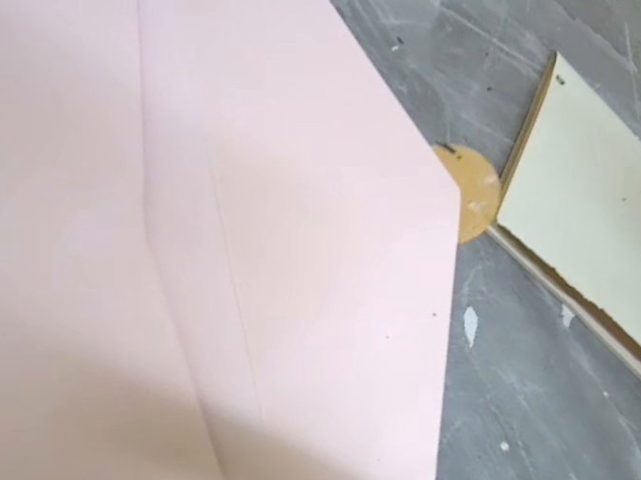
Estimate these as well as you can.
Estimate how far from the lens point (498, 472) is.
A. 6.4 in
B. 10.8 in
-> A
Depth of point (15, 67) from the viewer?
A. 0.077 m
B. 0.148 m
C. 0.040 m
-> B
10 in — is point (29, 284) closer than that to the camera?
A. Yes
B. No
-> A
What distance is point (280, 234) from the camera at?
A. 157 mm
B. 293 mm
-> A
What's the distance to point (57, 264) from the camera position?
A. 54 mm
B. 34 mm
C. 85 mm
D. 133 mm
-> D
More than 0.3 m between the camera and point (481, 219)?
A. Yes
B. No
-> B
